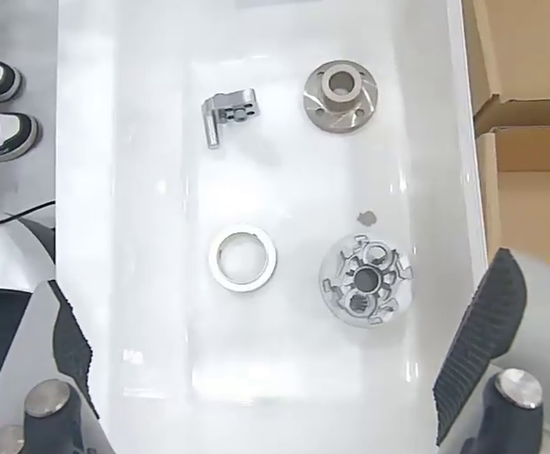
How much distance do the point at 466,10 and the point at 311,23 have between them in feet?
0.398

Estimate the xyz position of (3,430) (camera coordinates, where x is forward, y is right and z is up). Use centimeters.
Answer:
(7.9, -5.1, -3.8)

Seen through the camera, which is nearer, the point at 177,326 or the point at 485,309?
the point at 485,309

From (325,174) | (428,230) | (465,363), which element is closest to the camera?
(465,363)

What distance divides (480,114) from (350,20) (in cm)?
13.1

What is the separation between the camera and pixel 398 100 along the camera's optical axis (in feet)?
1.060

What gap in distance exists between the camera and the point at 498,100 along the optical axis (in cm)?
24.7

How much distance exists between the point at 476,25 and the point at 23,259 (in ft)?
2.198

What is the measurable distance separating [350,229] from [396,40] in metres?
0.149

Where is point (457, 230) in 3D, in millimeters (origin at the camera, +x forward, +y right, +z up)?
(227, 99, -4)

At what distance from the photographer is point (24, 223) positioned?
2.291ft

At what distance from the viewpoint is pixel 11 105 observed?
43.35 inches

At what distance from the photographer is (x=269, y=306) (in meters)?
0.309

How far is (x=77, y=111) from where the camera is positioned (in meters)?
0.354

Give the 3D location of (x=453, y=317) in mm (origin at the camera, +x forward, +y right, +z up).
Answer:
(237, 102, -54)

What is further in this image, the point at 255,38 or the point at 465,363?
the point at 255,38

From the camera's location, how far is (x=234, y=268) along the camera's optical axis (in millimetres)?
317

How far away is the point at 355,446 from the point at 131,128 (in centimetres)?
28.7

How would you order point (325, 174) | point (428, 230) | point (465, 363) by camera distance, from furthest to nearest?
1. point (325, 174)
2. point (428, 230)
3. point (465, 363)

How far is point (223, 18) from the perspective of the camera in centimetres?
33.4

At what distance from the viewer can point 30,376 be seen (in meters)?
0.086

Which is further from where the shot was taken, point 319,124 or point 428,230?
point 319,124

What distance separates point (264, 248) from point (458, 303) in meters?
0.141
